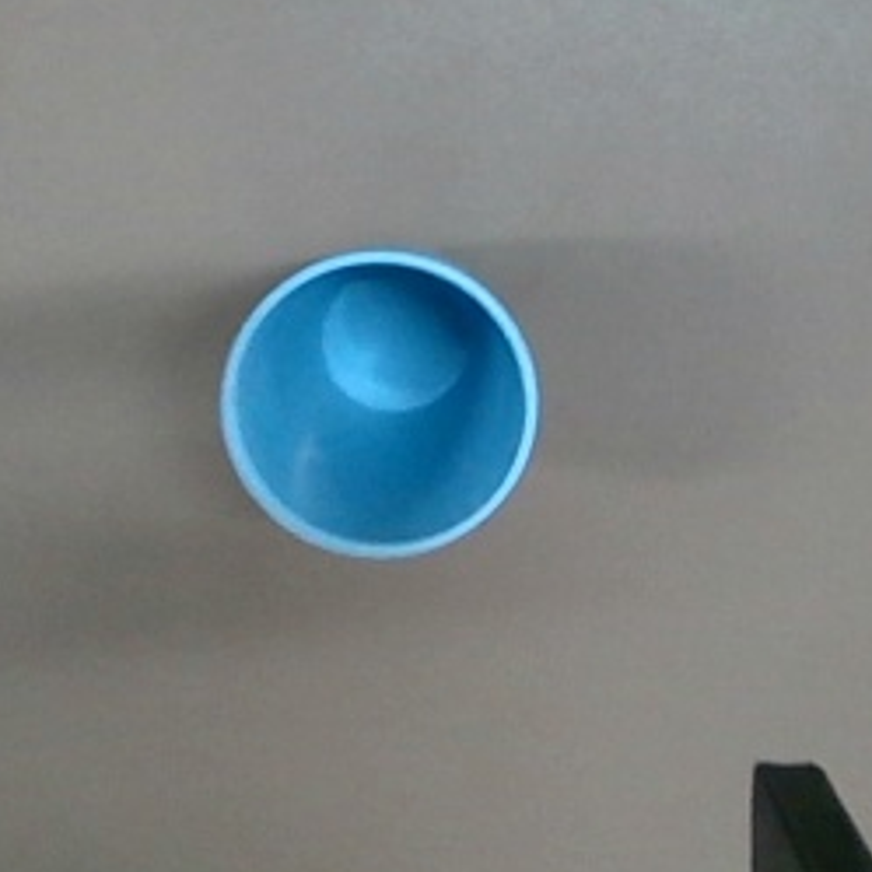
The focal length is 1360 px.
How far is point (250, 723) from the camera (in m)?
0.46
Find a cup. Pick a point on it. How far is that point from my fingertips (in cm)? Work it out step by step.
Where the fingertips would meet: pixel (353, 793), depth ≈ 16.4 cm
Cup: pixel (383, 400), depth ≈ 44.8 cm
Ahead = object depth − fingertip depth = 44.8 − 16.4 = 28.4 cm
Right of the fingertips ≈ -0.9 cm
Down from the fingertips ≈ -2.6 cm
Distance = √(ahead² + right² + down²) = √(28.4² + (-0.9)² + (-2.6)²) = 28.5 cm
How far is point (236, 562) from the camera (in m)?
0.46
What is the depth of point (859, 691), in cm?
45.8
